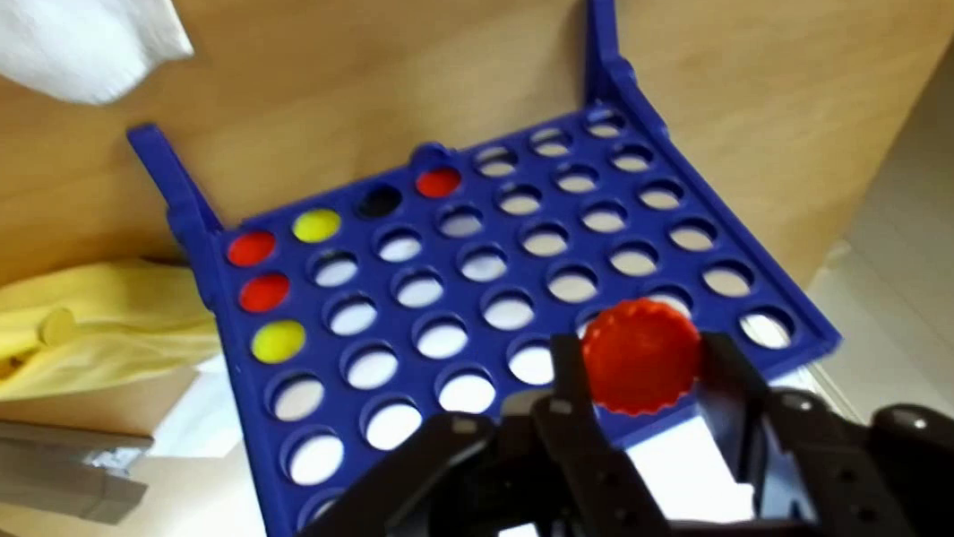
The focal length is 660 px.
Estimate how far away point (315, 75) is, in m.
0.357
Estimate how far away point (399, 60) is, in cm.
37.1
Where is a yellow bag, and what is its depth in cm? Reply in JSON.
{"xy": [93, 326], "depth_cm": 37.2}
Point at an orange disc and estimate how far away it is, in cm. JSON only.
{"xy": [642, 340], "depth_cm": 16.2}
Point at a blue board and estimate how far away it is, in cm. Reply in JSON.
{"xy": [383, 264], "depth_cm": 32.9}
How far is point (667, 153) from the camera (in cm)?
35.2
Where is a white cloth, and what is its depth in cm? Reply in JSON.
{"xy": [73, 28], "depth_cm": 26.8}
